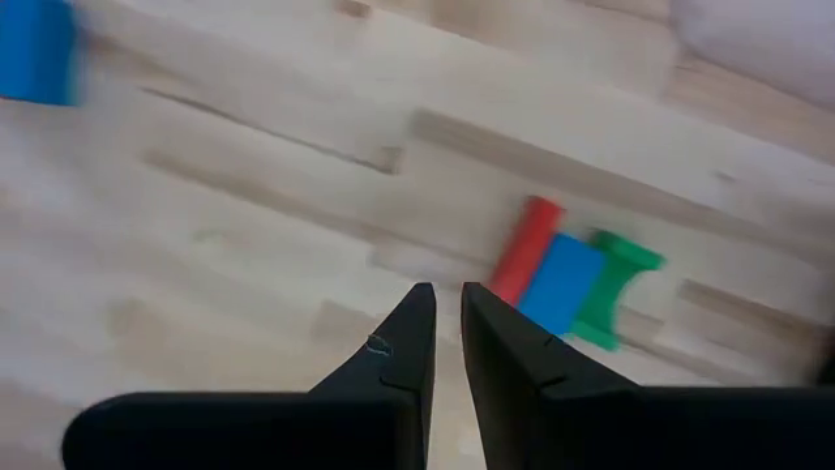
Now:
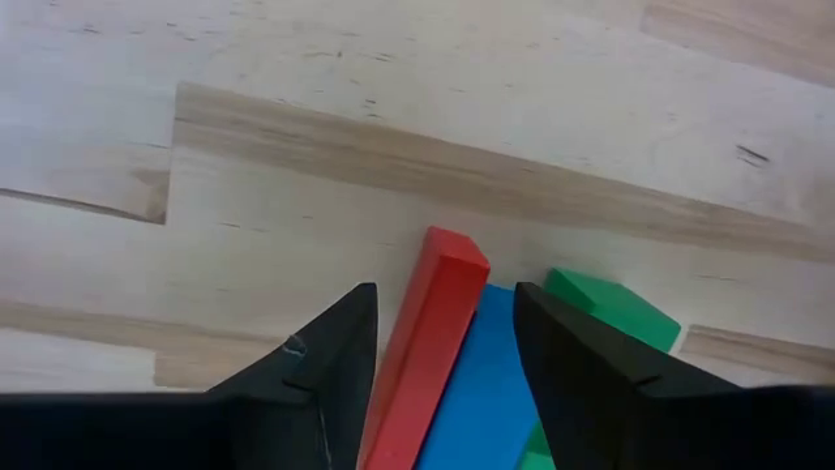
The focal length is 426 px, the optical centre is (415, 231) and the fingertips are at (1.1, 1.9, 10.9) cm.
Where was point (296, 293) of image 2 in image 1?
[453, 222]
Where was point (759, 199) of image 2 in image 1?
[729, 204]
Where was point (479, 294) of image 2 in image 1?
[554, 237]
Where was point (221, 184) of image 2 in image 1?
[428, 158]
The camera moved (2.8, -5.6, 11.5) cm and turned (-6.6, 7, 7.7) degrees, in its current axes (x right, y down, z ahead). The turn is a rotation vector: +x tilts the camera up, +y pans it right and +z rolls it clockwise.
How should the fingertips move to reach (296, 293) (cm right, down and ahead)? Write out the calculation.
Match in image 1: (453, 222)
Lens distortion: small
With the camera's turn undone = (453, 222) rotated by (6.6, -7, -7.7) degrees = (396, 171)
Disparity in y = 171 - 293 = -122 px
Pixels from centre = 171 - 231 = -60 px
Depth = (focal length × move down - pixels from centre × move ahead) / disparity = (426 × (-5.6) - (-60) × 11.5) / (-122) = (-2385.6 - (-690)) / (-122) = -1695.6 / (-122) = 13.9 cm
Right of the camera = (x - centre x) × depth / focal length = (296 - 415) × 13.9 / 426 = -3.9 cm
Down from the camera = (y - centre y) × depth / focal length = (293 - 231) × 13.9 / 426 = 2.0 cm
Offset = (right, down, depth) - fingertips = (-3.9, 2.0, 13.9) - (1.1, 1.9, 10.9) = (-5.0, 0.1, 3.0) cm
Between the fingers? no
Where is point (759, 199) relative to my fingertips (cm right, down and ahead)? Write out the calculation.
Match in image 1: (729, 204)
Lens distortion: small
With the camera's turn undone = (729, 204) rotated by (6.6, -7, -7.7) degrees = (651, 122)
Disparity in x = 651 - 759 = -108 px
Pixels from centre = 651 - 415 = 236 px
Depth = (focal length × move right - pixels from centre × move ahead) / disparity = (426 × 2.8 - 236 × 11.5) / (-108) = (1192.8 - 2714) / (-108) = -1521.2 / (-108) = 14.1 cm
Right of the camera ≈ 11.6 cm
Down from the camera ≈ -1.1 cm
Offset = (right, down, depth) - fingertips = (11.6, -1.1, 14.1) - (1.1, 1.9, 10.9) = (10.5, -3.0, 3.2) cm
Between the fingers? no
